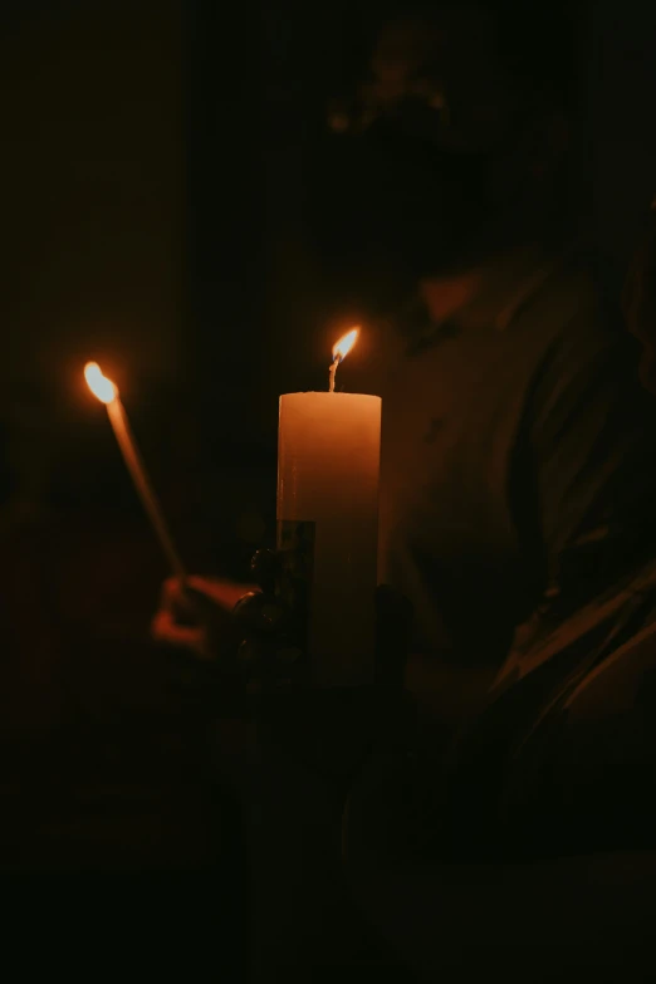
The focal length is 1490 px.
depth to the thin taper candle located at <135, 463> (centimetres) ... 109
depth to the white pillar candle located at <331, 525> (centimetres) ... 91
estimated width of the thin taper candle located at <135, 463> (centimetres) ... 1
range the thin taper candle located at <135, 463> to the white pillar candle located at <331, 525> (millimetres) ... 231
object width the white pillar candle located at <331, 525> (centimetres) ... 6
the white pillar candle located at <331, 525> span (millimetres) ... 206
